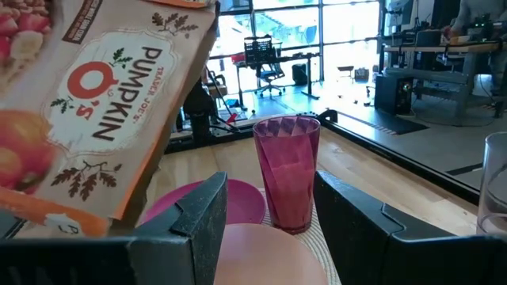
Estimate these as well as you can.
Query: What is the projected distance from the fingertips to the pink translucent cup at pixel (286, 170) along the approach direction? Roughly is fine. Reply in plain English.
Result: The fingertips would draw level with the pink translucent cup at pixel (286, 170) after a forward move of 21 centimetres.
Query: For alignment with the pink translucent cup at pixel (286, 170), is a left correction of the hand required? True or false?
Result: false
